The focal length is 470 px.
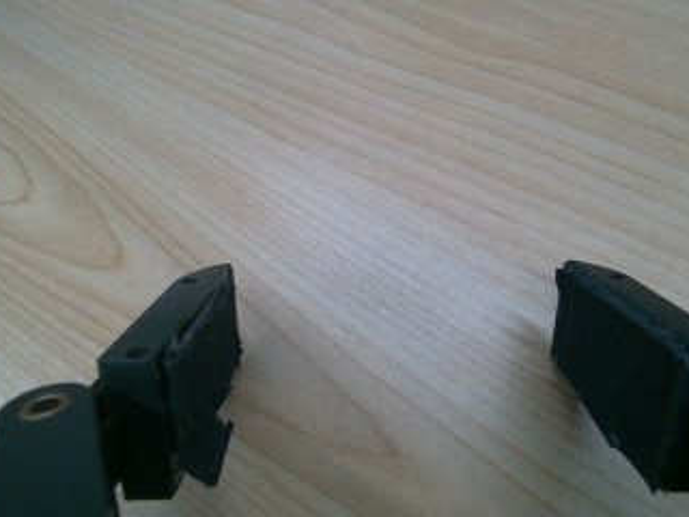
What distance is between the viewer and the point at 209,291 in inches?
3.12

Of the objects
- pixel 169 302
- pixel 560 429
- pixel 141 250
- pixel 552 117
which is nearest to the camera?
pixel 169 302

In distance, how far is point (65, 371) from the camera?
0.105 m

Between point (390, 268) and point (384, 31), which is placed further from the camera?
point (384, 31)

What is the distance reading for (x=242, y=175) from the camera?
131 millimetres

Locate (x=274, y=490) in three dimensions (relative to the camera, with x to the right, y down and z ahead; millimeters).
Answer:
(-14, 46, 92)

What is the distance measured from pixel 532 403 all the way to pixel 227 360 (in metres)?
0.064

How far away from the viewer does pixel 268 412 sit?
0.100 metres

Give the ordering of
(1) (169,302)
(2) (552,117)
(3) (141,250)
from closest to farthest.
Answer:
1. (1) (169,302)
2. (3) (141,250)
3. (2) (552,117)

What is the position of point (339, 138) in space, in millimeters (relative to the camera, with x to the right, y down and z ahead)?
(-1, -35, 137)

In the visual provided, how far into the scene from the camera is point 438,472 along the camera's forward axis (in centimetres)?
9.3

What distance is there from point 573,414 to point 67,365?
0.112 m

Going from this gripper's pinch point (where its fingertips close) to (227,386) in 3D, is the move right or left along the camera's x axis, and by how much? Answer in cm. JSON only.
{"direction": "left", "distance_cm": 3.3}

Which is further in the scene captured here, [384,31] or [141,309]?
[384,31]

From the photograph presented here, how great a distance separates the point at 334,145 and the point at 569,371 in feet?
0.281

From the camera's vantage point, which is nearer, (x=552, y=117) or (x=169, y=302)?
(x=169, y=302)

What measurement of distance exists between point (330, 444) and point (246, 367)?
0.99 inches

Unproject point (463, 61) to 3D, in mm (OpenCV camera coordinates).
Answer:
(40, -66, 154)

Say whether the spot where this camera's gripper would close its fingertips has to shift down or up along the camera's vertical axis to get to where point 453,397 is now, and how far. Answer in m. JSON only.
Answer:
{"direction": "down", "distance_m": 0.021}

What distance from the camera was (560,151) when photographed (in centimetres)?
13.4

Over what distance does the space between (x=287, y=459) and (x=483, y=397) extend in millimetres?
43

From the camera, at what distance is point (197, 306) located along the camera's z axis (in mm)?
75

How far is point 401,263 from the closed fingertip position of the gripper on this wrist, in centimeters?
0.9

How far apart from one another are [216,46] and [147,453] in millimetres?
139

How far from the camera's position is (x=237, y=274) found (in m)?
0.116

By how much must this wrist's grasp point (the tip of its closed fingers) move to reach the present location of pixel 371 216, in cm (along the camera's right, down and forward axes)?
(-0.5, -2.0, 1.2)

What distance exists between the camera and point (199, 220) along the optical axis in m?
0.124
